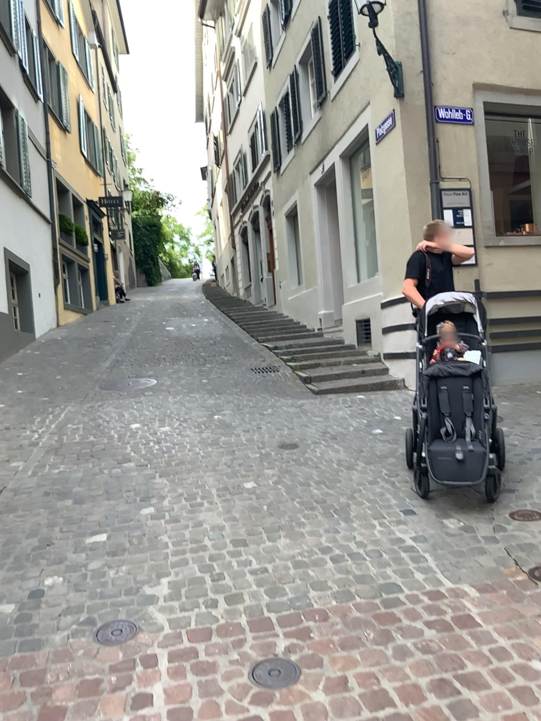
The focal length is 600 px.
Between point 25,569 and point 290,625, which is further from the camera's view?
point 25,569

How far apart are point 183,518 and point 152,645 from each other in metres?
1.20

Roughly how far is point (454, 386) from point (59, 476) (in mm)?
2846

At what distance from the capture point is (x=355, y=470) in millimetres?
4211

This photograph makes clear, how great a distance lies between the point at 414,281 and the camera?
480 cm

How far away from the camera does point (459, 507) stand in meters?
3.56

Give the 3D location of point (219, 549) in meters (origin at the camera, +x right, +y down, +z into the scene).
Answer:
(-0.26, 1.02, 3.10)

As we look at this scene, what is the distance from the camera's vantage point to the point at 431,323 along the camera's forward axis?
4270mm

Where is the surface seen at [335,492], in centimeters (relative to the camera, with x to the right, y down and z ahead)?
(42, 89, 381)

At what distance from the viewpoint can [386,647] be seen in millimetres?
2258

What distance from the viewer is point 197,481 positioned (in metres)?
4.10

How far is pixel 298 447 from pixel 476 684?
9.10 feet

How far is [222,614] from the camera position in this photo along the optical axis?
2520 millimetres

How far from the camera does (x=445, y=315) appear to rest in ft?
14.0

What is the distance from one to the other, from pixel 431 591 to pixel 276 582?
2.27 ft

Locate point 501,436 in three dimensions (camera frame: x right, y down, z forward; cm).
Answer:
(178, 64, 461)

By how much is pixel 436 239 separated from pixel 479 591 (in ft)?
9.79

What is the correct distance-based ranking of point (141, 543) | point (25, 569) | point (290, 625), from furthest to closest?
1. point (141, 543)
2. point (25, 569)
3. point (290, 625)

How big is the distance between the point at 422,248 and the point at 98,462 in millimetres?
3050

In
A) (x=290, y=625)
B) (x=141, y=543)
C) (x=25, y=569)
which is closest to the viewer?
(x=290, y=625)

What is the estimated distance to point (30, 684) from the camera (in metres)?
2.11
